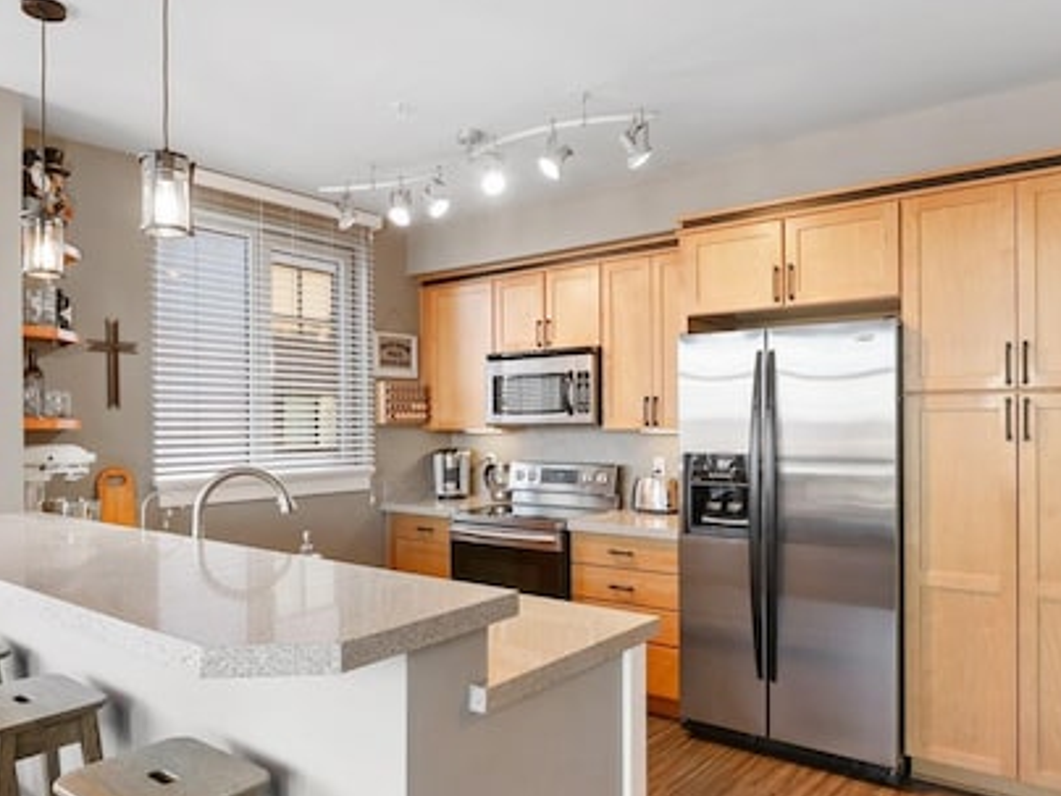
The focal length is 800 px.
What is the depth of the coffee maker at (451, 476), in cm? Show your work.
Edges: (451, 447), (451, 500)
Actual size ≈ 34.1 cm
Size in pixels = 500 − 447 = 53 px
Depth = focal length × actual size / size in pixels = 800 × 34.1 / 53 = 514.7 cm
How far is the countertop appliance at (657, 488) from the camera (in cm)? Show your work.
Edges: (656, 457), (656, 513)
Actual size ≈ 31.4 cm
Size in pixels = 513 − 457 = 56 px
Depth = focal length × actual size / size in pixels = 800 × 31.4 / 56 = 448.6 cm
